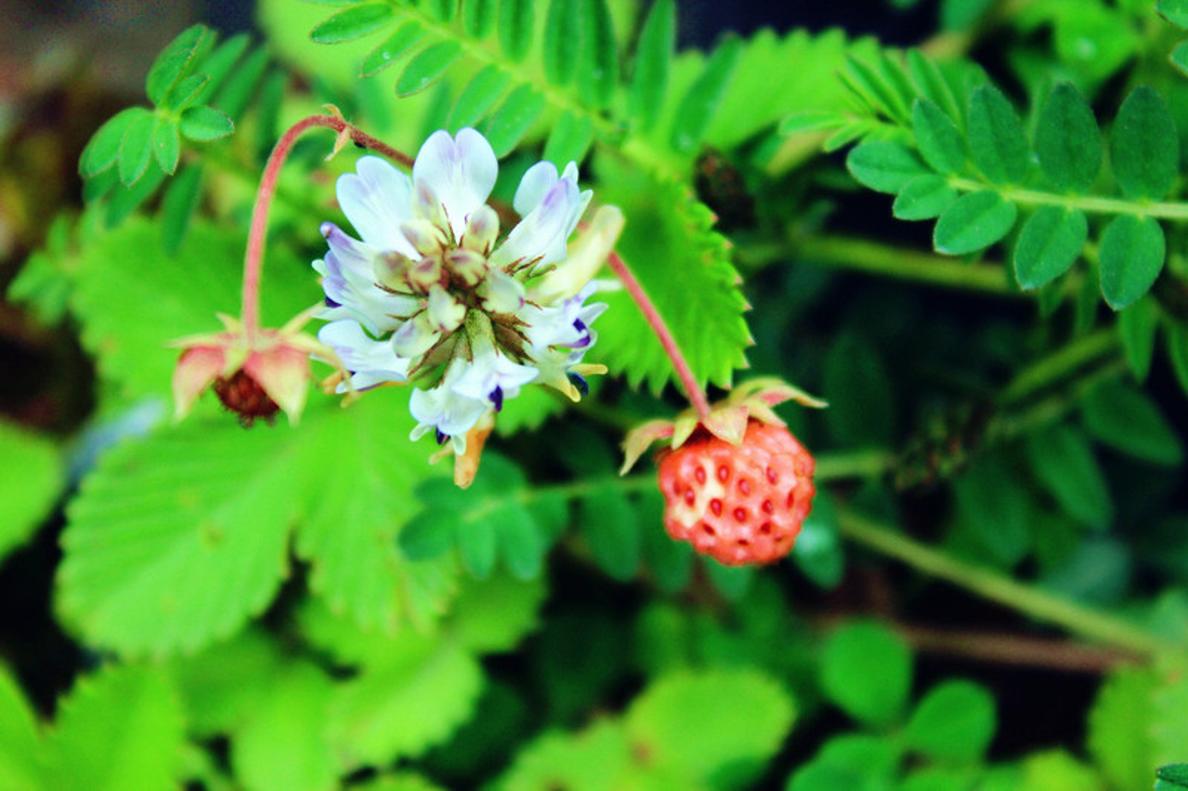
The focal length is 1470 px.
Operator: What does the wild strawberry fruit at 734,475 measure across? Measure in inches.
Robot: Approx. 0.4 in
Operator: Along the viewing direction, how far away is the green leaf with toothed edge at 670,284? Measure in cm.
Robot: Approx. 10.6 cm
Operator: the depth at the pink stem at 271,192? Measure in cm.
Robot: Approx. 9.3 cm
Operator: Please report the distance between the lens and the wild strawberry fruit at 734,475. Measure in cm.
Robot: Approx. 9.5 cm
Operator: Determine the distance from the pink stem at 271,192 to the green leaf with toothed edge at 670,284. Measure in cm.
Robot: Approx. 3.0 cm
